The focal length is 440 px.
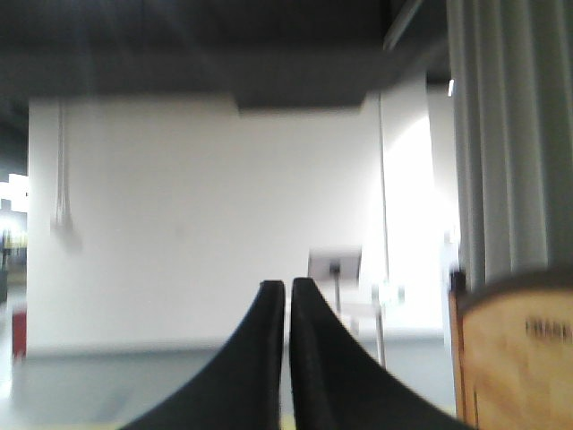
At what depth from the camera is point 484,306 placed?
135.0 cm

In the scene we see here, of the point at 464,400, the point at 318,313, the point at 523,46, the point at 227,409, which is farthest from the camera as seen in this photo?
the point at 464,400

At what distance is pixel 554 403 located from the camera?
1023mm

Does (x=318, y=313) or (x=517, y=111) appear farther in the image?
(x=517, y=111)

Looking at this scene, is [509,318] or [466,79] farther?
[466,79]

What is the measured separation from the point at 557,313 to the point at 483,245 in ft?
1.48

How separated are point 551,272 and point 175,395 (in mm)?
1204

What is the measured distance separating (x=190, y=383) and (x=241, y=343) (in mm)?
13

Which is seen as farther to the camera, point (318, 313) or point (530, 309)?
point (530, 309)

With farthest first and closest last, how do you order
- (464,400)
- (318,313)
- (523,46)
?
(464,400), (523,46), (318,313)

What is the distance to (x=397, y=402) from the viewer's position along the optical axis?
65mm

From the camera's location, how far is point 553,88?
121.4 cm

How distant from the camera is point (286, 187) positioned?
424.2 centimetres

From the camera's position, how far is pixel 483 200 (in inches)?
58.65

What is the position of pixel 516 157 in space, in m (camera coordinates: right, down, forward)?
(0.662, -0.128, 1.305)

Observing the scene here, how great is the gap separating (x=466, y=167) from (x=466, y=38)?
18.11 inches

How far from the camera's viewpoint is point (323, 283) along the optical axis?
2328 millimetres

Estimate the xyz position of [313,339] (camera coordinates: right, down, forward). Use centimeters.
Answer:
(0.5, 2.5, 8.2)

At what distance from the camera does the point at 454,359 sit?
5.197ft

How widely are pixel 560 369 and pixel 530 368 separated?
4.83 inches

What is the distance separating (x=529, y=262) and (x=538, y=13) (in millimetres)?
684

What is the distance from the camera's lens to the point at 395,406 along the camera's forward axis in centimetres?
6.4

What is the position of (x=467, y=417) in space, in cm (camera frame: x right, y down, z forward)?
(59.7, 72.0, 149.7)
